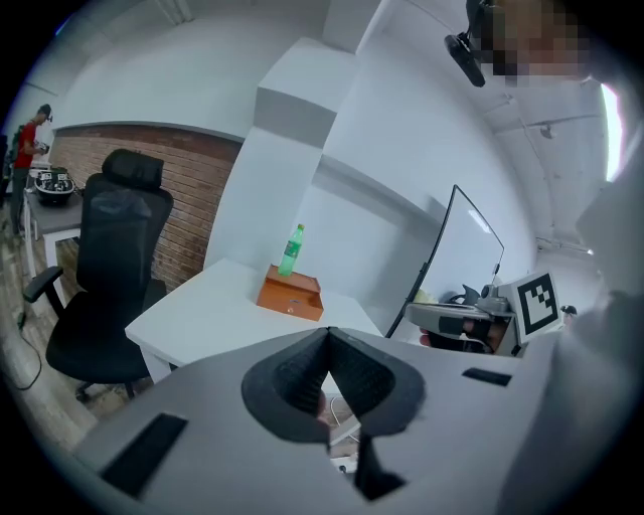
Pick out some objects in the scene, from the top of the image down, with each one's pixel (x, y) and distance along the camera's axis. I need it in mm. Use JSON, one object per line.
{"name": "green plastic bottle", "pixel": [294, 245], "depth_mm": 634}
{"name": "brown wooden box", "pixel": [298, 295], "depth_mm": 644}

